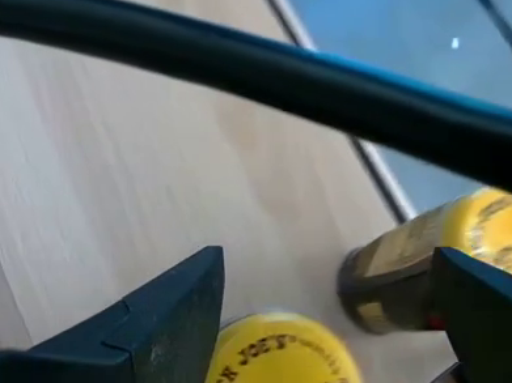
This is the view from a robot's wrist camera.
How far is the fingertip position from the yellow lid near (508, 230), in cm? It's 7.3 cm.
